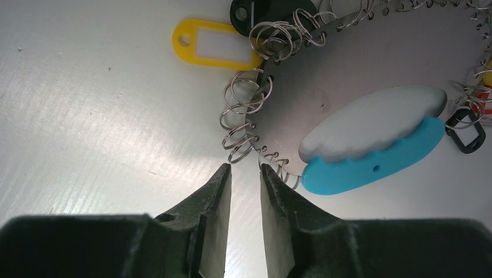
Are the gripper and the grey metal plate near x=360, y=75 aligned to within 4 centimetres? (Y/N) N
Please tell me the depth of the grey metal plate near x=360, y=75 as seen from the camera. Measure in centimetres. 15.5 centimetres
